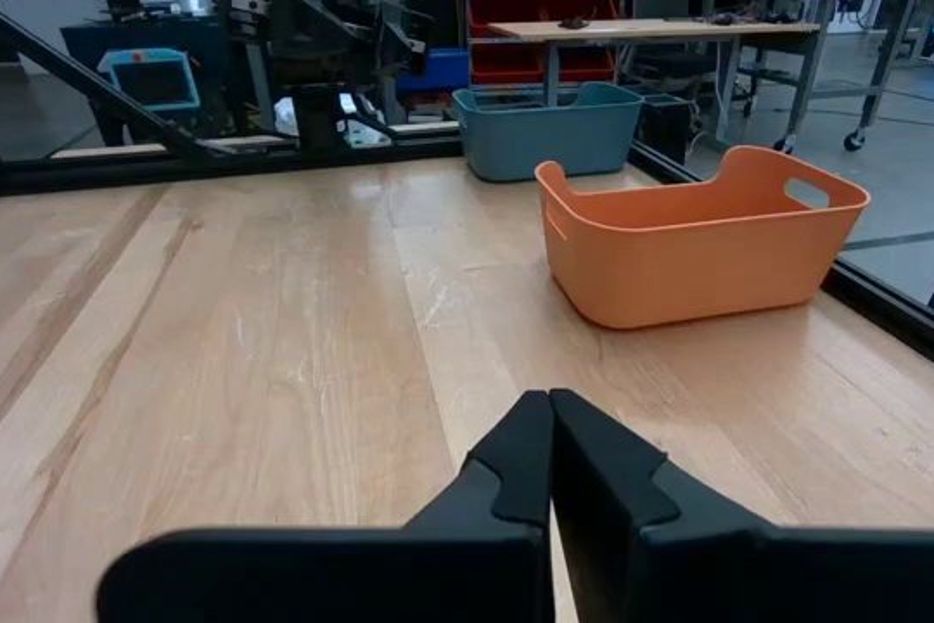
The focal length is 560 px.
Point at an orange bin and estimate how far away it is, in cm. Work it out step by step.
Position in the image: (680, 251)
Endpoints: (547, 248), (851, 225)
Apparent size = √((851 - 547)² + (248 - 225)²) = 305 px
Real size ≈ 19.5 cm
Depth = focal length · real size / apparent size = 560 · 19.5 / 305 = 35.8 cm
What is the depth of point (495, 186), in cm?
62.2
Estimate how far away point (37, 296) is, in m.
0.419
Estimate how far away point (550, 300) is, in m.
0.407
